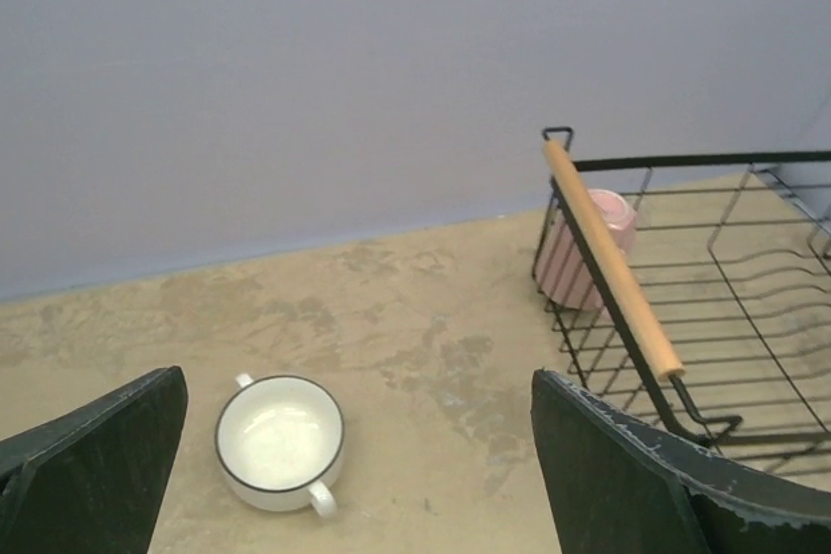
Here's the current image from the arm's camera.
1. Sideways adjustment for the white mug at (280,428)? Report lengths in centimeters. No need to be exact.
left 9 cm
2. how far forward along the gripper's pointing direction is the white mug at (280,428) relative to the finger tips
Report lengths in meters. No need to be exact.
0.17 m
